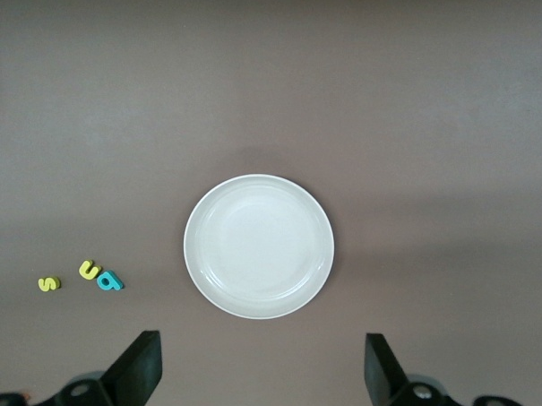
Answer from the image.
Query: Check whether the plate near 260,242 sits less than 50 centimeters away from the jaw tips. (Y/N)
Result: Y.
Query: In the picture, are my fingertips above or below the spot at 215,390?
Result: Above.
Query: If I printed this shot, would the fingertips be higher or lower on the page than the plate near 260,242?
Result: Lower.
